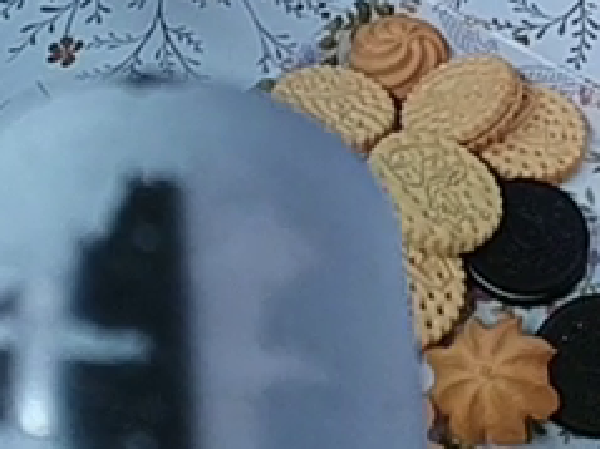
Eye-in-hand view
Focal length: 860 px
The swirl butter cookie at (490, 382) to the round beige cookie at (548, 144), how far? roughly 9.9 centimetres
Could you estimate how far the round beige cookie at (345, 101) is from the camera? The depth is 31.9 centimetres.
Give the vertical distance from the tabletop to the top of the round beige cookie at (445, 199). It reaches 3.7 centimetres.
